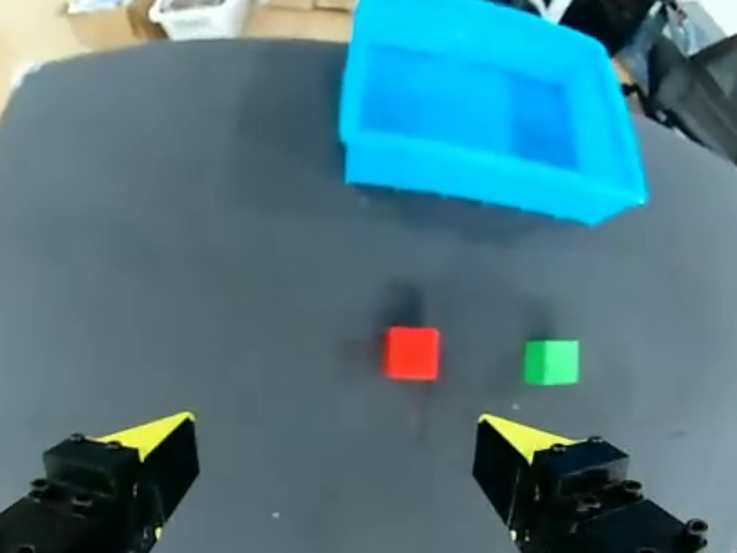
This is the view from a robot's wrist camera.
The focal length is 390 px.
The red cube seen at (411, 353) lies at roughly 9.1 in from the camera.
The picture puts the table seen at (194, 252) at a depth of 10.1 in.
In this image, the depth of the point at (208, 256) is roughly 10.1 in.
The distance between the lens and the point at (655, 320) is 11.4 in.
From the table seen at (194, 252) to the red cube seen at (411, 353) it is 6.5 in.
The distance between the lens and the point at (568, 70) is 11.8 in.
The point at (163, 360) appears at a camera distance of 9.3 in.
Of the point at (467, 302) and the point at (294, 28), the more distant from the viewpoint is the point at (294, 28).
